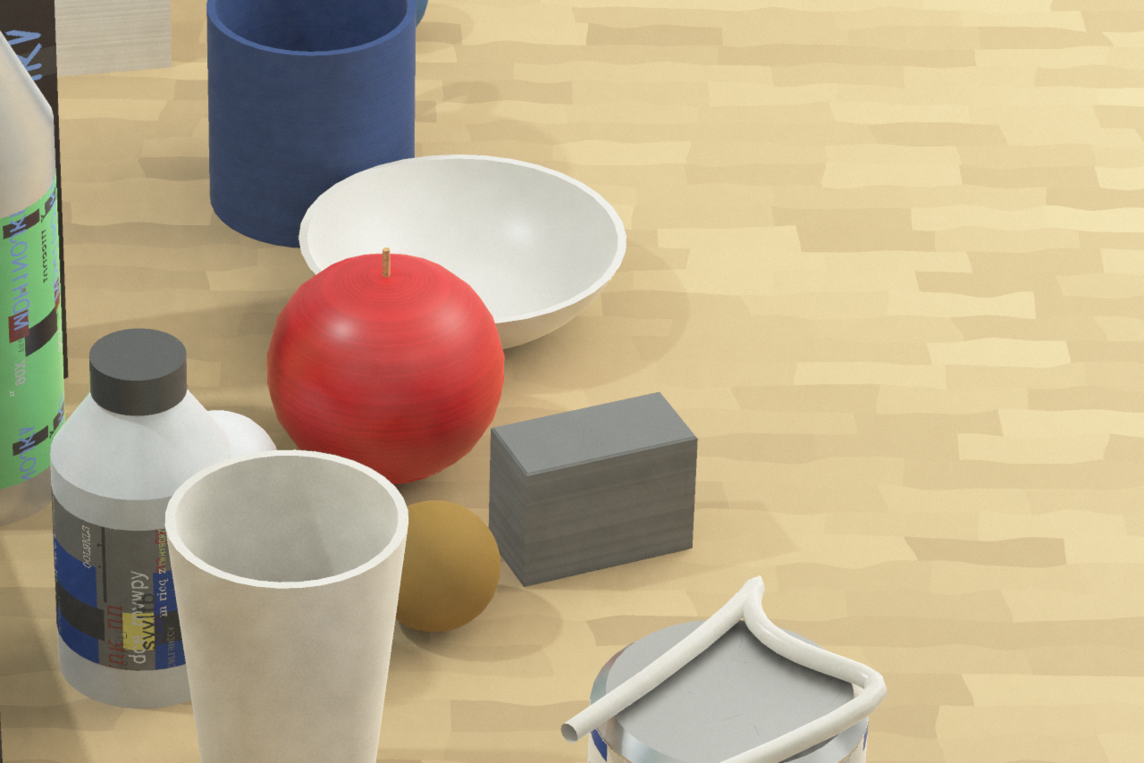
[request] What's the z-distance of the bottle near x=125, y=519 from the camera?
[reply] 1.46 m.
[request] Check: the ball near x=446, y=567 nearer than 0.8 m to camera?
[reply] No.
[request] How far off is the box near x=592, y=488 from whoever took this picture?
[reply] 1.55 m.
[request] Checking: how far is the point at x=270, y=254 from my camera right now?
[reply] 1.74 m.
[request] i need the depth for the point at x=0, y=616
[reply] 1.54 m.
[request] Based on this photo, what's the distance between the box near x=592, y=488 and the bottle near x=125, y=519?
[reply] 0.17 m.
